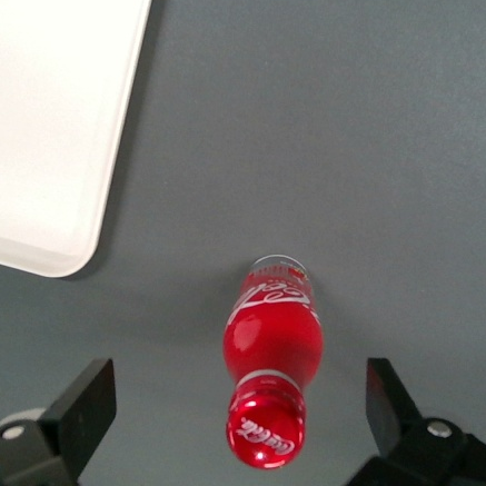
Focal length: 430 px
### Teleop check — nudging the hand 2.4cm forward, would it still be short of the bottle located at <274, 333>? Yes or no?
yes

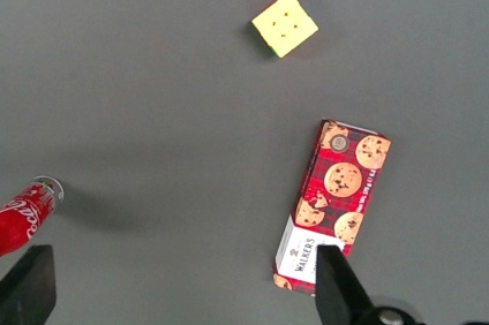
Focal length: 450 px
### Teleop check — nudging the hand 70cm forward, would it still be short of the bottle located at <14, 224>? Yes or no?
no

